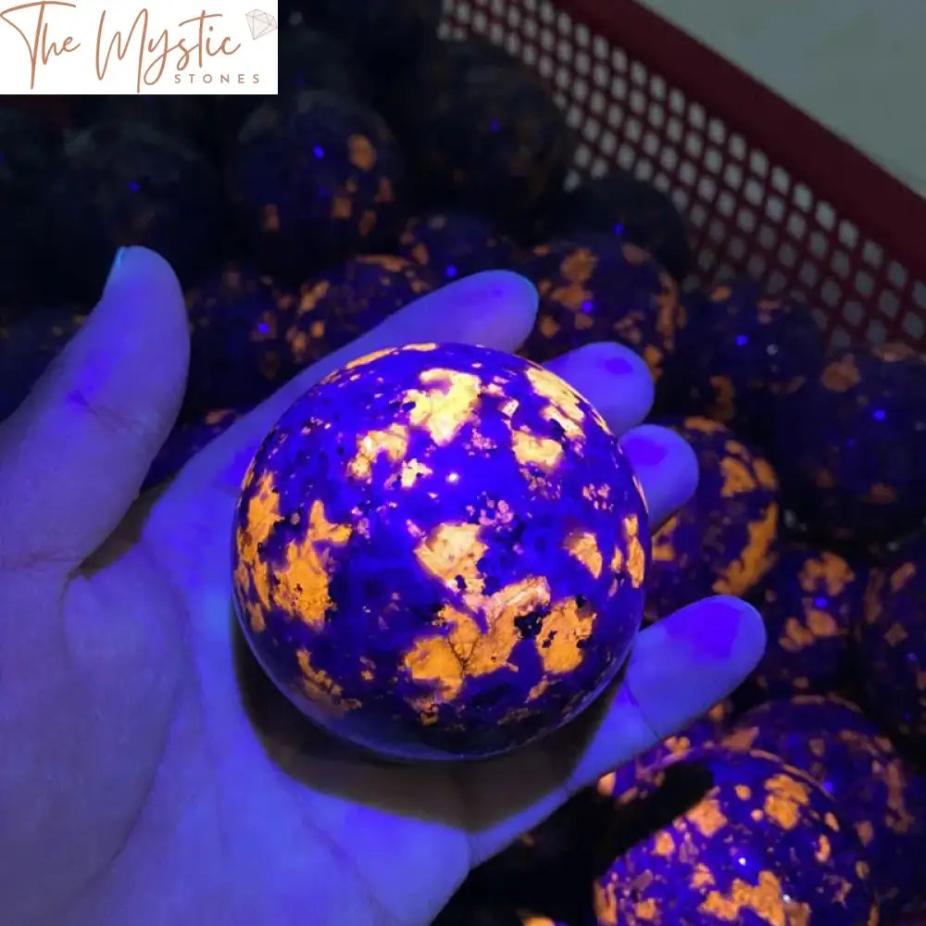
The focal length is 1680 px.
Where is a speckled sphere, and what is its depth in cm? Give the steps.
Location: (442, 553)
Edge pixels: (233, 583), (647, 519)
Size in the image = √((647 - 233)² + (583 - 519)²) = 419 px
Physical size ≈ 6.5 cm
Depth = focal length × physical size / size in the image = 1680 × 6.5 / 419 = 26.1 cm
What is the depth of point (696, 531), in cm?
35.4
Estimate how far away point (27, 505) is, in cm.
28.0
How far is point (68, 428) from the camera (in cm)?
28.7
